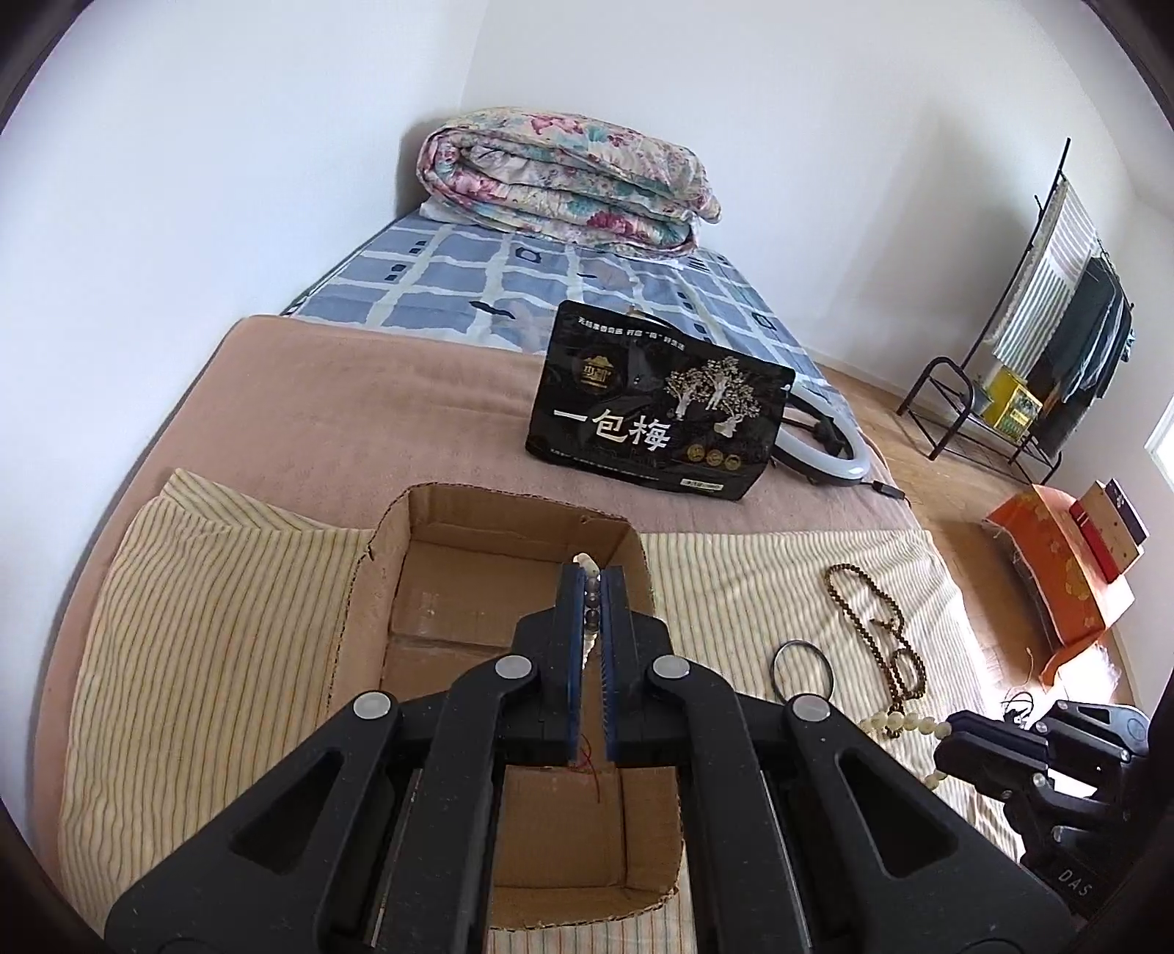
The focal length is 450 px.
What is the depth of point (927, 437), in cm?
158.1
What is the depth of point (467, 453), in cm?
40.8
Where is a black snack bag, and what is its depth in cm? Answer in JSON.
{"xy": [642, 402], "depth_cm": 40.7}
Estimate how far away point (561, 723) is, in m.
0.068
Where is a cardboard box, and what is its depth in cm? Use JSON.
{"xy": [450, 571], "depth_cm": 30.8}
